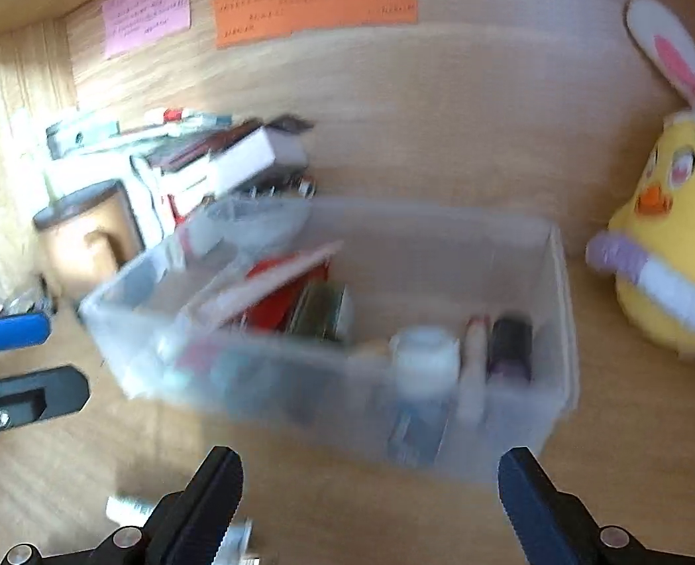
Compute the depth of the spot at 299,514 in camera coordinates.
The spot at 299,514 lies at roughly 17.0 cm from the camera.

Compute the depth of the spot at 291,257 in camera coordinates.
The spot at 291,257 lies at roughly 31.8 cm from the camera.

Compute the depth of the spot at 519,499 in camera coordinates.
The spot at 519,499 lies at roughly 8.2 cm from the camera.

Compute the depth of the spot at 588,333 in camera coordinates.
The spot at 588,333 lies at roughly 26.0 cm from the camera.

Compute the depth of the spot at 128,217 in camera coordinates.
The spot at 128,217 lies at roughly 32.6 cm from the camera.

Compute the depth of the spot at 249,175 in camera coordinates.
The spot at 249,175 lies at roughly 35.6 cm from the camera.

